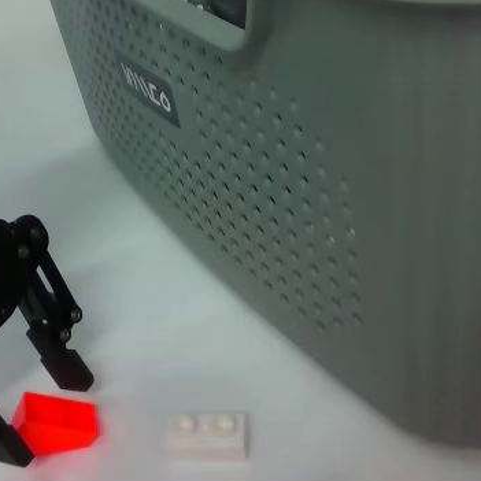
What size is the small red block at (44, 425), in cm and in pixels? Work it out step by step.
Real size ≈ 3.5 cm
Edges: (14, 420), (98, 435)
Size in the image = √((98 − 14)² + (435 − 420)²) = 85 px
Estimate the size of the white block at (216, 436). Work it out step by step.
Real size ≈ 3.2 cm
Edges: (166, 436), (247, 436)
Size in the image = 247 − 166 = 81 px
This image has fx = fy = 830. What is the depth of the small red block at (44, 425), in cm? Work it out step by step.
Distance = focal length × real size / size in the image = 830 × 3.5 / 85 = 34.2 cm
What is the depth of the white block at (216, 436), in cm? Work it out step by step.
Distance = focal length × real size / size in the image = 830 × 3.2 / 81 = 32.8 cm
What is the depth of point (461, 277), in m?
0.239
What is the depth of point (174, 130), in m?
0.354
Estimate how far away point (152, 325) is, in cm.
39.4
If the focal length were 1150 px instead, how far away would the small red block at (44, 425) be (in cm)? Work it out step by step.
Distance = focal length × real size / size in the image = 1150 × 3.5 / 85 = 47.4 cm
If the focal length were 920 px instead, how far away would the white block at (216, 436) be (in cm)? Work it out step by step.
Distance = focal length × real size / size in the image = 920 × 3.2 / 81 = 36.3 cm
